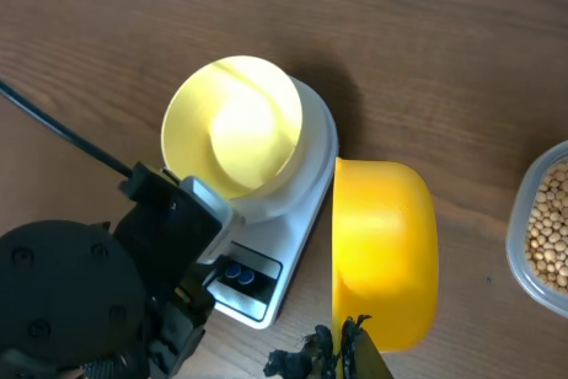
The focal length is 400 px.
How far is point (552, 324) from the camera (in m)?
0.305
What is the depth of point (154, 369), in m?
0.260
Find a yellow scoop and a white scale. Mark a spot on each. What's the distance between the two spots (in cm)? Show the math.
Yellow scoop: pixel (385, 244), depth ~ 10.8 cm
White scale: pixel (268, 244), depth ~ 34.9 cm
Offset in the image plane ~ 6.7 cm
Depth offset = 34.9 - 10.8 = 24.1 cm
Straight-line distance = sqrt(offset in the image plane**2 + depth offset**2) = sqrt(6.7**2 + 24.1**2) = 25.0 cm
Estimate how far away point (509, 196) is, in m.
0.331
